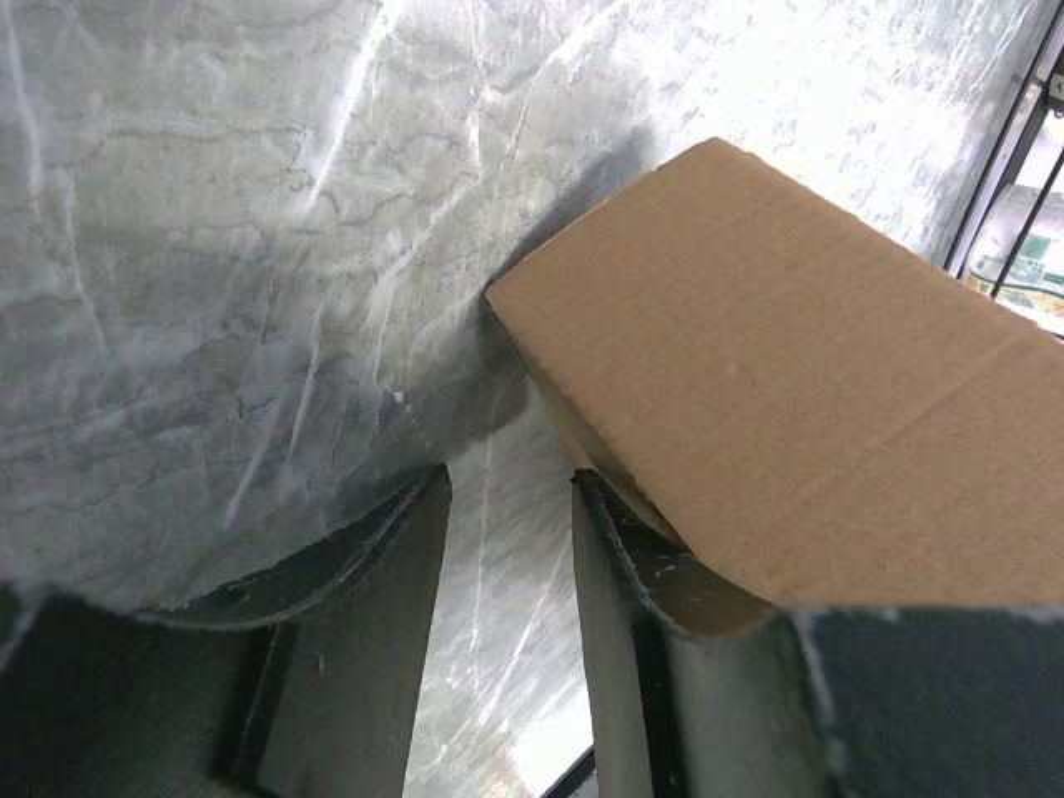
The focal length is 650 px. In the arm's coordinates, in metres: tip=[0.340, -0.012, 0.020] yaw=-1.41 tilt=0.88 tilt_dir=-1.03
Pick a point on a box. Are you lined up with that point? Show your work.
Box: pixel (815, 408)
Going straight down, the gripper lands at: (464, 455)
Error right in the picture ≈ 0.016 m
Error up in the picture ≈ 0.038 m
Picture right, in the arm's axes = (cos(yaw), sin(yaw)) = (cos(-1.41), sin(-1.41)) = (0.160, -0.987)
Picture up, in the arm's axes = (-sin(yaw), cos(yaw)) = (0.987, 0.160)
Move = error right · picture right + error up · picture up = 0.016 · (0.160, -0.987) + 0.038 · (0.987, 0.160) = (0.040, -0.010) m
Target = tip + move = (0.340, -0.012) + (0.040, -0.010) = (0.380, -0.022) m
Length of the move = √(0.040² + (-0.010)²) = 0.041 m
Lined up (within 0.02 m)? 0.041 ≥ 0.02, so no
